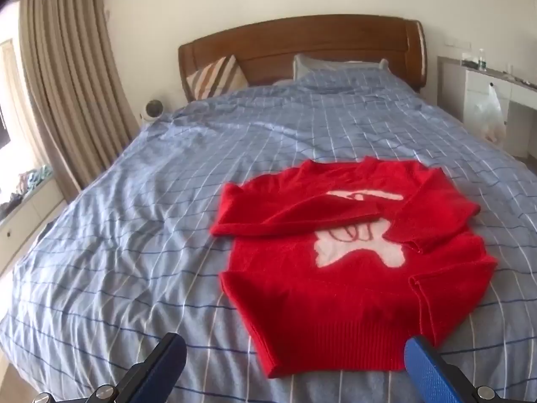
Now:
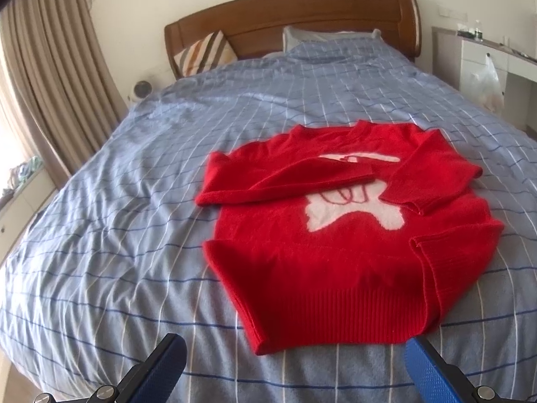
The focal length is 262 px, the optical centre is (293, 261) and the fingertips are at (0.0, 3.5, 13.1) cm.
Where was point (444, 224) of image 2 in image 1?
[442, 262]
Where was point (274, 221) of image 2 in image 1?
[285, 256]
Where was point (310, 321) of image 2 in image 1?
[317, 350]
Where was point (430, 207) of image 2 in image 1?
[430, 245]
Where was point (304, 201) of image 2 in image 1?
[313, 238]
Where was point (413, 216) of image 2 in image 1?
[413, 254]
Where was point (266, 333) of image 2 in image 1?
[279, 359]
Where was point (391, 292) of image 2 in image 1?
[391, 325]
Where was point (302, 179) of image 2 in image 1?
[311, 216]
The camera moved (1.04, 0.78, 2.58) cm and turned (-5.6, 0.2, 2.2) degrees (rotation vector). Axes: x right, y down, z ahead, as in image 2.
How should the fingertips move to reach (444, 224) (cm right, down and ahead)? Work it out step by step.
Same point in image 1: (442, 262)
Lens distortion: too large to triangulate
Estimated depth ≈ 25.4 cm
Right of the camera ≈ 16.8 cm
Down from the camera ≈ -4.0 cm
Offset = (right, down, depth) - fingertips = (16.8, -4.0, 25.4) - (0.0, 3.5, 13.1) = (16.8, -7.5, 12.3) cm
Between the fingers? no
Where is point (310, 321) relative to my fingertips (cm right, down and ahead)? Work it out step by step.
Same point in image 1: (317, 350)
Lens distortion: small
Corrected for the turn = (317, 350) rotated by (5.6, -0.2, -2.2) degrees = (318, 321)
Shift in x = 318 - 310 = 8 px, too small to triangulate
Estimated depth ≈ 22.2 cm
Right of the camera = (x - centre x) · depth / focal length = (310 - 293) · 22.2 / 262 = 1.4 cm
Down from the camera = (y - centre y) · depth / focal length = (321 - 261) · 22.2 / 262 = 5.1 cm
Offset = (right, down, depth) - fingertips = (1.4, 5.1, 22.2) - (0.0, 3.5, 13.1) = (1.4, 1.6, 9.1) cm
Between the fingers? no
